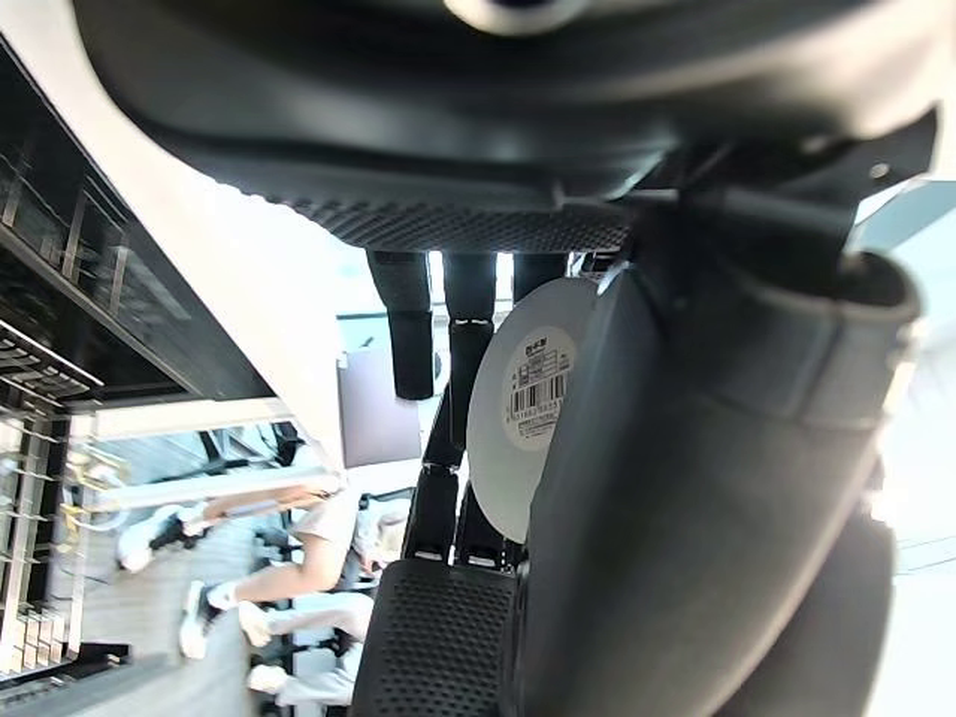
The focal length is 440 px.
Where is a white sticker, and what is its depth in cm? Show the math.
Position in the image: (542, 359)
Edges: (517, 446), (551, 327)
Apparent span = √((551 - 517)² + (446 - 327)²) = 124 px
Actual span ≈ 2.7 cm
Distance from the camera = focal length × actual span / apparent span = 440 × 2.7 / 124 = 9.6 cm
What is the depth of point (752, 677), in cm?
5.0
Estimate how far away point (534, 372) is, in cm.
9.8
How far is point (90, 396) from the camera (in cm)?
57.0
